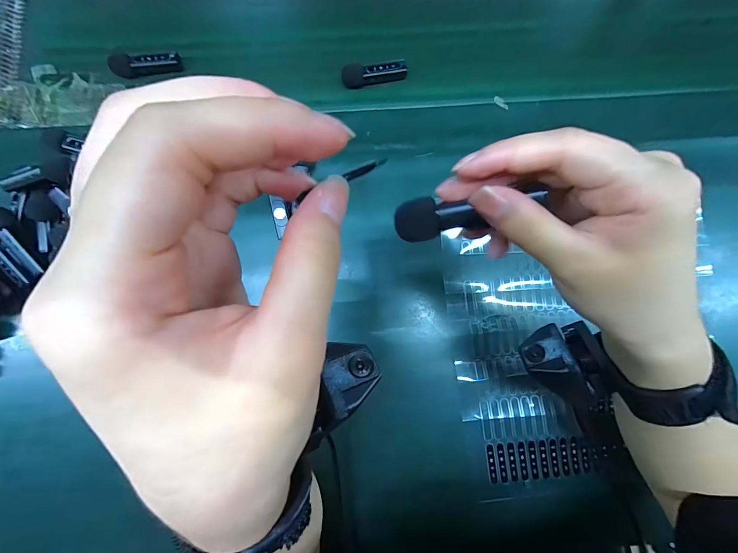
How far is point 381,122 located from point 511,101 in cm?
13.1

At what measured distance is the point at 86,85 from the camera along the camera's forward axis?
0.344m

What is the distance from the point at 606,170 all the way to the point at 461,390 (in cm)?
23.2

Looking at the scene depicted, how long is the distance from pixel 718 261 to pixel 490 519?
31.0 cm

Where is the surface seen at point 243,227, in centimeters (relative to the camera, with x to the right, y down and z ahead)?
(-10.6, -4.2, 28.9)

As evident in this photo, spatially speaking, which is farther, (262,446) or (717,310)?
(717,310)

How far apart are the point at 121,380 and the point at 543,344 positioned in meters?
0.211

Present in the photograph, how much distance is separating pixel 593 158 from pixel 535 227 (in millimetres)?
29

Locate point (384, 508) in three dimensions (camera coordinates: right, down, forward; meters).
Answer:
(0.013, 0.195, 0.287)

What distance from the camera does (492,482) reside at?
0.293 metres

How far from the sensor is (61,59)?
0.345 meters

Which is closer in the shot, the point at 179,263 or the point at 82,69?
the point at 179,263

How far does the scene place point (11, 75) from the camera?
0.341 meters

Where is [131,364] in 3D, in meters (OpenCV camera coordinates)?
(-0.044, 0.016, 0.063)

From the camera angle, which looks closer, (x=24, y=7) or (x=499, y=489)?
(x=499, y=489)

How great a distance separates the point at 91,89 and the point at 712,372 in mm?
533

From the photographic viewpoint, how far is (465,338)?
30.7cm

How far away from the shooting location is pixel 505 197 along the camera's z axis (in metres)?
0.128

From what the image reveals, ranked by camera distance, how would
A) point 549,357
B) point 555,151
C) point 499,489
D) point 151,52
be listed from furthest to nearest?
point 151,52
point 499,489
point 549,357
point 555,151

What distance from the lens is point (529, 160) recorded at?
0.411 feet

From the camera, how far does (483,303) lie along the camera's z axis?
0.310 meters

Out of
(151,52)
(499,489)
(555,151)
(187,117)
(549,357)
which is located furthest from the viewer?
(151,52)

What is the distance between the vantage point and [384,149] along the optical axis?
32.6cm
